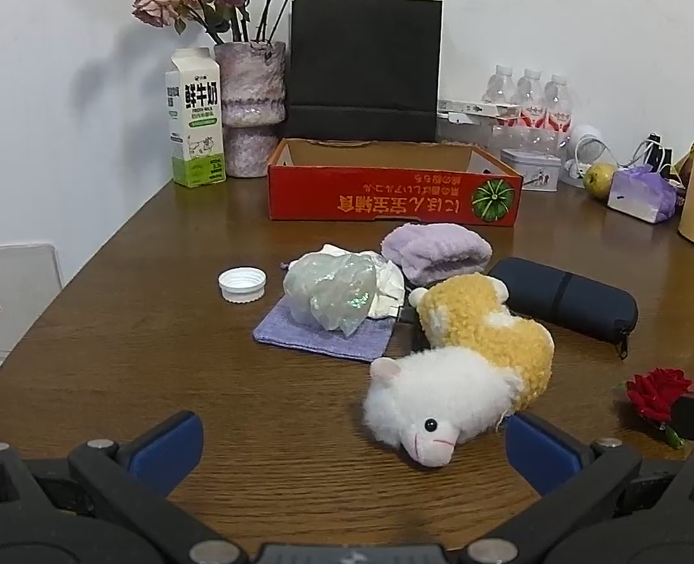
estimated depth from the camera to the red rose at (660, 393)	248 mm
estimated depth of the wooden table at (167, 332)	355 mm
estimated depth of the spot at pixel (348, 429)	268 mm
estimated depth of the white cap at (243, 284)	398 mm
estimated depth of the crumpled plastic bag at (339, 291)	329 mm
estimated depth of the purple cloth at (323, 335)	350 mm
